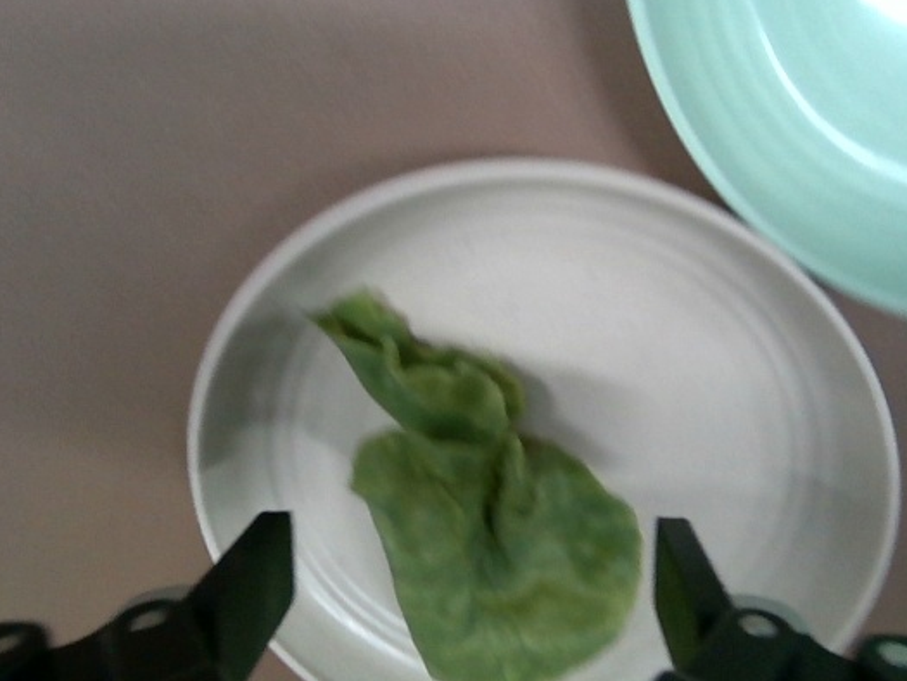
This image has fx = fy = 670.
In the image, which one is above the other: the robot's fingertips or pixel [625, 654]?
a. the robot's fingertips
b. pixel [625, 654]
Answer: a. the robot's fingertips
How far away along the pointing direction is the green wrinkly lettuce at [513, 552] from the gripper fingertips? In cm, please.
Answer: 1.7 cm
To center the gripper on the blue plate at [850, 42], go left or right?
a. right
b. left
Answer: a. right
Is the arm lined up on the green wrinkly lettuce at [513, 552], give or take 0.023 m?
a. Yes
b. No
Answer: a. Yes
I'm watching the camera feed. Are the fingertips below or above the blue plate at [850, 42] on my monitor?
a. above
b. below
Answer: b. below
